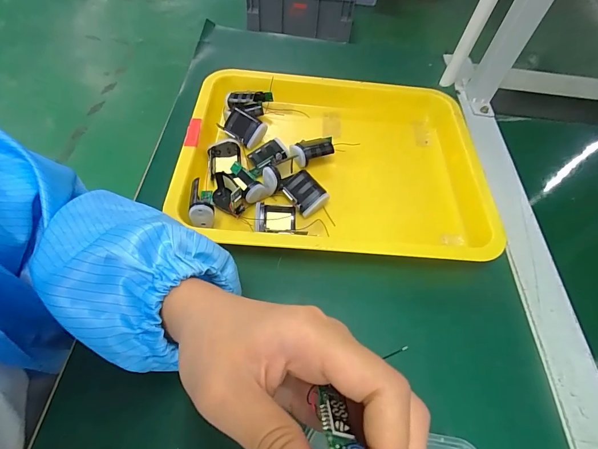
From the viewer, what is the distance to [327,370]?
128 millimetres

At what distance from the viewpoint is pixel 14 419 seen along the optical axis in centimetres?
21.9

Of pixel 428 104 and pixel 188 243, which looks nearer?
pixel 188 243

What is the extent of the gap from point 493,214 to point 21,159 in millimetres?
413

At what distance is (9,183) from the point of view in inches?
9.45

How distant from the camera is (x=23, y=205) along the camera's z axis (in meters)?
0.239

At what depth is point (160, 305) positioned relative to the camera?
0.622 feet

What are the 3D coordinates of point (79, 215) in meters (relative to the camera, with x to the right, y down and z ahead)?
(-0.163, -0.007, 0.252)

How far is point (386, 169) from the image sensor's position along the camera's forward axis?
0.425 m

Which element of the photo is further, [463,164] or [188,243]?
[463,164]

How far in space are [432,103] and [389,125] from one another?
0.208 feet

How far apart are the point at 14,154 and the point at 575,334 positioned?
0.494 m

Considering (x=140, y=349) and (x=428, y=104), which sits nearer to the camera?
(x=140, y=349)

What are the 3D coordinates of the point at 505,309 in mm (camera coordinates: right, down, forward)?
(192, 79, 315)

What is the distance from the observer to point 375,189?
1.346ft

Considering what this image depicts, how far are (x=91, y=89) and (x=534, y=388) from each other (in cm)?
209.3

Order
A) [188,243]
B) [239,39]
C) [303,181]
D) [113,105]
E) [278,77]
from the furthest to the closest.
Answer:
[113,105]
[239,39]
[278,77]
[303,181]
[188,243]

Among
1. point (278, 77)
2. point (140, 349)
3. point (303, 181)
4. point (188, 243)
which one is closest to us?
point (140, 349)

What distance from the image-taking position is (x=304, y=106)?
0.461 metres

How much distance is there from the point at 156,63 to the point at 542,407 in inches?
79.33

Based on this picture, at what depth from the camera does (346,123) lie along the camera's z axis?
45.3 centimetres

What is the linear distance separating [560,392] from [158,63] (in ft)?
6.594

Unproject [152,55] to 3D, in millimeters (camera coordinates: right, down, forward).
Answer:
(-772, -886, 1784)
